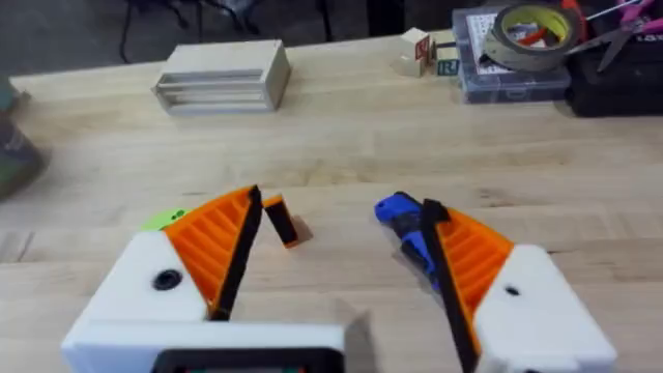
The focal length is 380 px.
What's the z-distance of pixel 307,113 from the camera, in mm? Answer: That's 560 mm.
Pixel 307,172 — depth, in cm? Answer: Roughly 49.2 cm.
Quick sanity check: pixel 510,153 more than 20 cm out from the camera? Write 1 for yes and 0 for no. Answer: 1
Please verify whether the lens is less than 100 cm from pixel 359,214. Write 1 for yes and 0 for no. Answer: 1
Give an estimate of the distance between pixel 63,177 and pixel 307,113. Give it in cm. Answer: I get 36.6 cm.
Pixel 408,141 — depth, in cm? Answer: The camera is 49.9 cm from pixel 408,141.
